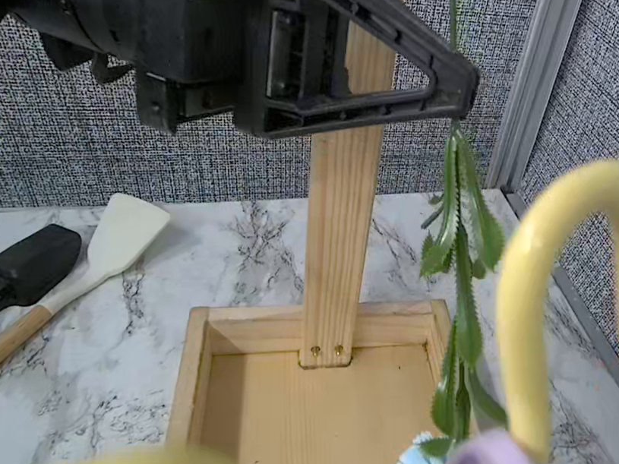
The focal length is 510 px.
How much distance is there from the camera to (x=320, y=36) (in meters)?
0.188

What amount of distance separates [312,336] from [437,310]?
12.7 cm

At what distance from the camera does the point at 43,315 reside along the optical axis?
0.550m

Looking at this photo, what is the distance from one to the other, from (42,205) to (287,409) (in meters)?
0.449

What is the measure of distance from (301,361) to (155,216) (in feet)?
0.741

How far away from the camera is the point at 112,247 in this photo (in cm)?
60.5

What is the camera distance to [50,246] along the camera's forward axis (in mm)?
591

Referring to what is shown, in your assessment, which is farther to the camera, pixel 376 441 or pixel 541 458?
pixel 376 441

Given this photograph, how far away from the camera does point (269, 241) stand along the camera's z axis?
0.648 metres

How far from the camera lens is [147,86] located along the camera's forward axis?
0.608 ft

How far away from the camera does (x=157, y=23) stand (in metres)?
0.174

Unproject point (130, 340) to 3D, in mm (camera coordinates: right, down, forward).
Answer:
(-160, 96, 544)

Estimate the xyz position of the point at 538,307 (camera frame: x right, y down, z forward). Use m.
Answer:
(0.030, 0.009, 0.062)

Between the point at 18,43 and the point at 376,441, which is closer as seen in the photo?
the point at 376,441

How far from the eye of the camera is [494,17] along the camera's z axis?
2.029 ft

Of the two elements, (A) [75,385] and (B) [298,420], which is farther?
(A) [75,385]

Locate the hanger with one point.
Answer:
(518, 307)

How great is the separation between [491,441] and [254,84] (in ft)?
0.503
